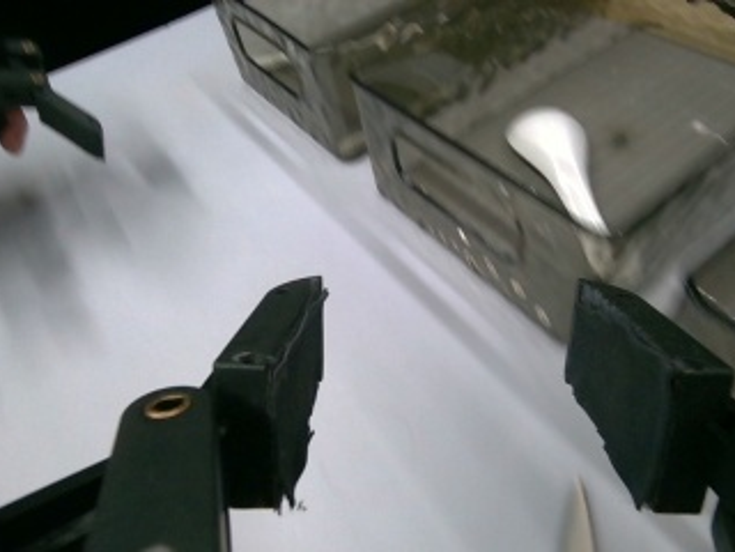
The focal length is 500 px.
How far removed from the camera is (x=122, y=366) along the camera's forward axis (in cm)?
25.6

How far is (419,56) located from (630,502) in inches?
9.98

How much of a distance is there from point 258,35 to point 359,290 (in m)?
0.190

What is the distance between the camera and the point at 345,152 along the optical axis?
312 millimetres

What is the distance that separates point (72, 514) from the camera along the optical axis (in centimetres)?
6.5

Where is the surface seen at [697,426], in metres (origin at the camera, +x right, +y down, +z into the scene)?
(0.046, 0.021, 0.066)

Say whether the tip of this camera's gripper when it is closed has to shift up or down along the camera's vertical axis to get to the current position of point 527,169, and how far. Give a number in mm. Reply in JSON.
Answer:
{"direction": "up", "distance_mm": 68}

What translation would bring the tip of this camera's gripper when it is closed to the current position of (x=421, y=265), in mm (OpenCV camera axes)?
(13, -12, 145)

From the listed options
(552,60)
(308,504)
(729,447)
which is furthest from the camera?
(552,60)

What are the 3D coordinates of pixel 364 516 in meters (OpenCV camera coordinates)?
(-0.001, 0.092, 0.191)

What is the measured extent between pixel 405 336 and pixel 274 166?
0.520 feet

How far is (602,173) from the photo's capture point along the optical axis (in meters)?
0.268

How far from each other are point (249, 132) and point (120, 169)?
0.308ft

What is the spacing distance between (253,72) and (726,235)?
0.313 meters

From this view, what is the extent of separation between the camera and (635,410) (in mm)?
74

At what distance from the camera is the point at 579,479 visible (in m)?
0.180

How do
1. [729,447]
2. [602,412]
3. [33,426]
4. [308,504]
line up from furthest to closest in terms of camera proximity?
[33,426] > [308,504] > [602,412] > [729,447]

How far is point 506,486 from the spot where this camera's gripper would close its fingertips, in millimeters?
111

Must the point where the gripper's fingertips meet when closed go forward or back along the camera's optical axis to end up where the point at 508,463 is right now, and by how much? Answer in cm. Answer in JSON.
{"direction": "forward", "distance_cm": 7.9}

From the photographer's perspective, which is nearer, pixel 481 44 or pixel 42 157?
pixel 481 44

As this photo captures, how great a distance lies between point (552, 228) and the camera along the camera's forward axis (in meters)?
0.174

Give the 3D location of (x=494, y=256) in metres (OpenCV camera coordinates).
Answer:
(0.057, -0.009, 0.218)

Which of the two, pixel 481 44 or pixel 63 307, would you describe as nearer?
pixel 63 307

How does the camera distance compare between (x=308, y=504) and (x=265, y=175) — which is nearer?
(x=308, y=504)

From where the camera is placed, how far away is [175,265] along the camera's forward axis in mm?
292

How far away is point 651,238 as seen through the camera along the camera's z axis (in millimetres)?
171

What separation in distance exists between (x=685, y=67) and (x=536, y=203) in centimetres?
22.8
